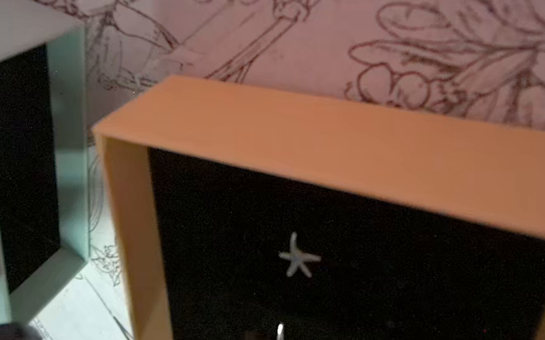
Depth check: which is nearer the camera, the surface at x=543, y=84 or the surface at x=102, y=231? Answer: The surface at x=543, y=84.
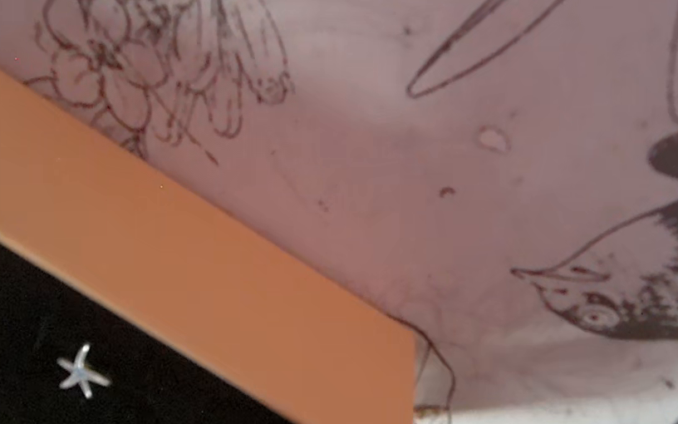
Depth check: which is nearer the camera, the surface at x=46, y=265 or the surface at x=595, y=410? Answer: The surface at x=46, y=265.
